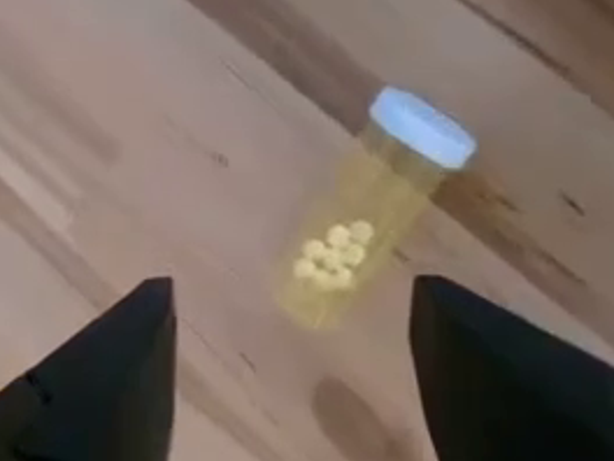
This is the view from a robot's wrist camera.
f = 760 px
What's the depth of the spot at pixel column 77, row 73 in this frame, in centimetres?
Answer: about 22.9 cm
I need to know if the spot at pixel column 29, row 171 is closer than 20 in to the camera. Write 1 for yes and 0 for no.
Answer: 1
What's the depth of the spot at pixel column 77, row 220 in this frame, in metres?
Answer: about 0.238 m
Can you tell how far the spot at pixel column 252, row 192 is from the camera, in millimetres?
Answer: about 219 mm
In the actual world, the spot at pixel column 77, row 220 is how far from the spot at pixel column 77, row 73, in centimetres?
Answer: about 4.7 cm
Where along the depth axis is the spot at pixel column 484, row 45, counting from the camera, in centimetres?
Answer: about 19.3 cm
